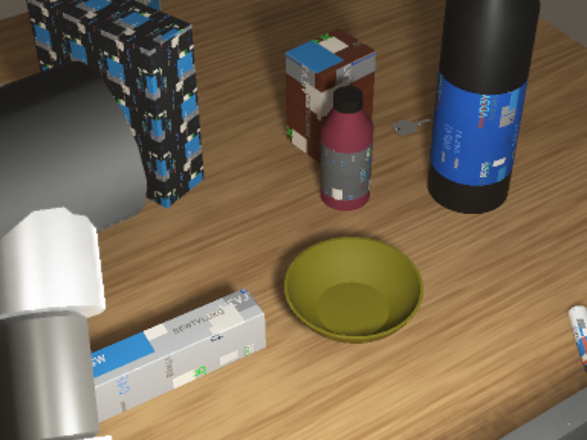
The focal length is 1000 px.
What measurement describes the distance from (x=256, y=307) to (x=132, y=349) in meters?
0.114

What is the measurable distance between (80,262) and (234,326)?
0.440m

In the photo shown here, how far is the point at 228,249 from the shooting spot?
1.022 meters

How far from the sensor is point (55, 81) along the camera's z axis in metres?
0.465

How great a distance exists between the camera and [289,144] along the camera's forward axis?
1146 mm

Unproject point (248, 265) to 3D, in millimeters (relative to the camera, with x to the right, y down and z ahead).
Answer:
(-45, 45, 1005)

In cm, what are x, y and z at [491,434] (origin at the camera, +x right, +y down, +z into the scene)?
(16.7, 18.1, 85.7)

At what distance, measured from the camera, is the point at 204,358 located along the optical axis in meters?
0.890

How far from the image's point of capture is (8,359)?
1.445ft

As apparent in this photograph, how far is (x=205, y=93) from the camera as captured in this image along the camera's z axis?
1.219 metres

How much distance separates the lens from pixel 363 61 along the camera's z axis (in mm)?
1068

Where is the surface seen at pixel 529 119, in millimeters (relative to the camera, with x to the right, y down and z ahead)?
(279, -118, 1177)

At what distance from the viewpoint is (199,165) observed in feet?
3.552

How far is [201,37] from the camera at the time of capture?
131.2 cm
